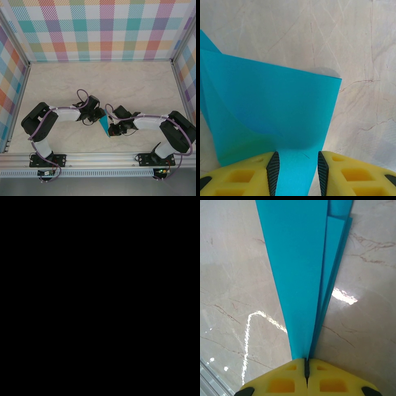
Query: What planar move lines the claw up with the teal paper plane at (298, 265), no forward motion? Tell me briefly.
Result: 0.4 centimetres left and 5.5 centimetres up, roughly.
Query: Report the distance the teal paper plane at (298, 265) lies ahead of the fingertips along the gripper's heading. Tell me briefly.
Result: Looks like 0.6 centimetres.
